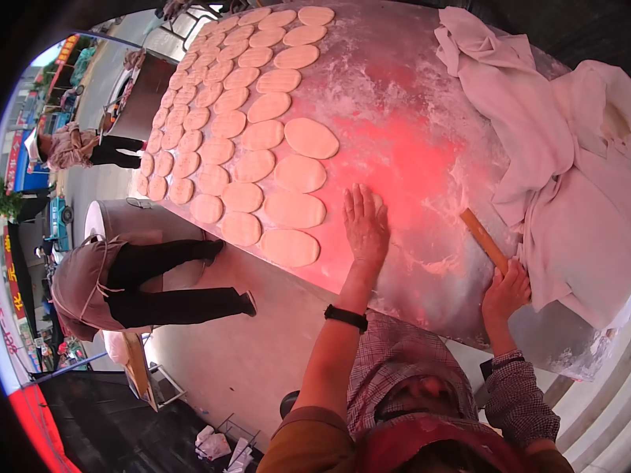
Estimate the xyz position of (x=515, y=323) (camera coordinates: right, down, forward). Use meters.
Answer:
(0.425, 0.186, 0.363)

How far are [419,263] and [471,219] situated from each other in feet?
0.450

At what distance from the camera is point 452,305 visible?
0.423m

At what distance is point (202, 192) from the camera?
659 mm

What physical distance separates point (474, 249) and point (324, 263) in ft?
1.040

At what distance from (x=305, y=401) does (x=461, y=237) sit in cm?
40.0

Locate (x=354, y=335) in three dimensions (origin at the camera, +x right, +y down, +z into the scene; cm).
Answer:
(5.8, 15.6, 35.6)

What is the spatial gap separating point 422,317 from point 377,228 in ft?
0.691

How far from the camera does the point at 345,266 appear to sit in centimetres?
49.9

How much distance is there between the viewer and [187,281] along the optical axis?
170.0 centimetres

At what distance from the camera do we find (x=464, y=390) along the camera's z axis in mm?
408

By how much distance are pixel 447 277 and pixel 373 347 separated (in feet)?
0.959

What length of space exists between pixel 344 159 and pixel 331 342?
1.187 feet

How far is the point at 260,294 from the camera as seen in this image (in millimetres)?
1594

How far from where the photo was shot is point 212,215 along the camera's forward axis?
0.641 metres

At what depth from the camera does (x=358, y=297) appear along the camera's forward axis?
387mm

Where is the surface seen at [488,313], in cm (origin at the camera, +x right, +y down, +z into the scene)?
(32.7, 14.5, 35.7)

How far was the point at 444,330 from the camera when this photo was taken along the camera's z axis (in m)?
0.430
